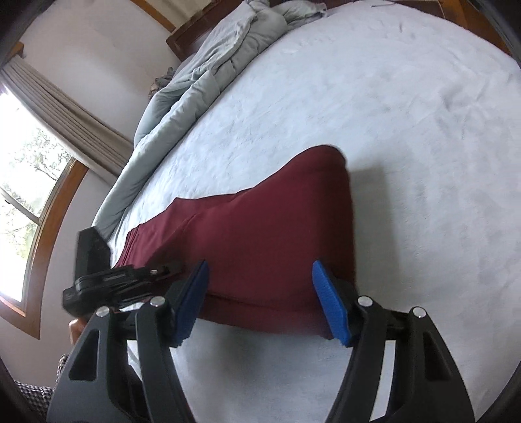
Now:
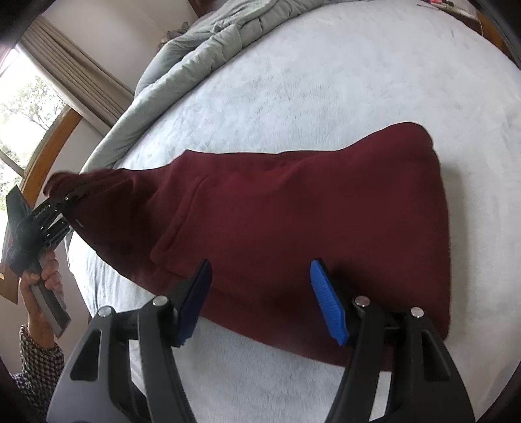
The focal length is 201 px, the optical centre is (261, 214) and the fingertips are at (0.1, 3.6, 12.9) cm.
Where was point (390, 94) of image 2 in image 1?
[325, 119]
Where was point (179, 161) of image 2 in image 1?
[171, 208]
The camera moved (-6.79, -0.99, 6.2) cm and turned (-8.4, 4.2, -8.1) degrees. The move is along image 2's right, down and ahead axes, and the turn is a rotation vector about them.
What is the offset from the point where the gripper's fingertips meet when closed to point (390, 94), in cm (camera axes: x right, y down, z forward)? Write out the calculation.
In image 1: (325, 119)
Lens distortion: too large to triangulate
Depth ~ 19.1 cm
Right of the camera ~ 17.1 cm
Down from the camera ~ -16.1 cm
From the fingertips = (right, down, depth) - fingertips = (17.1, -16.1, 19.1) - (0.1, 3.6, 12.9) = (17.0, -19.7, 6.2) cm
Between the fingers? no
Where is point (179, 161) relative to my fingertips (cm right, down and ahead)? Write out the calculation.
In image 1: (171, 208)
Lens distortion: too large to triangulate
Depth ~ 24.7 cm
Right of the camera ~ -11.0 cm
Down from the camera ~ -7.1 cm
From the fingertips = (right, down, depth) - fingertips = (-11.0, -7.1, 24.7) - (0.1, 3.6, 12.9) = (-11.1, -10.7, 11.8) cm
Between the fingers? no
